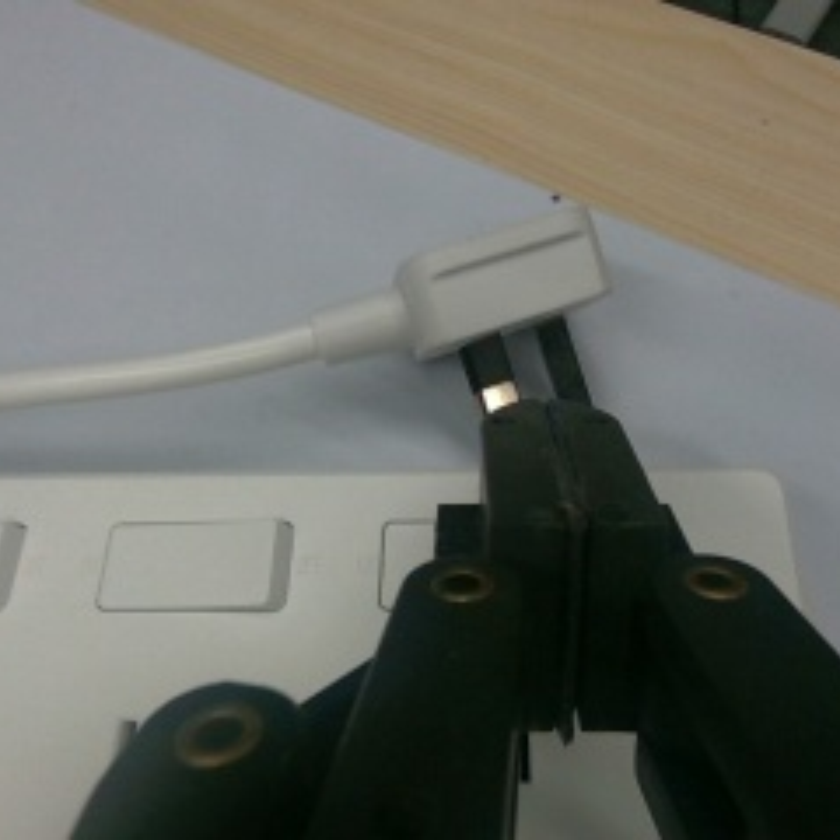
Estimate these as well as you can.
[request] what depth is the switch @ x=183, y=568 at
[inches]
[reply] Roughly 4.6 in.
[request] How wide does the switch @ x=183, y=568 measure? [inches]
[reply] I'd put it at 0.5 in.
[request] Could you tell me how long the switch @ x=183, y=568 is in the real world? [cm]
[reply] close to 2.9 cm
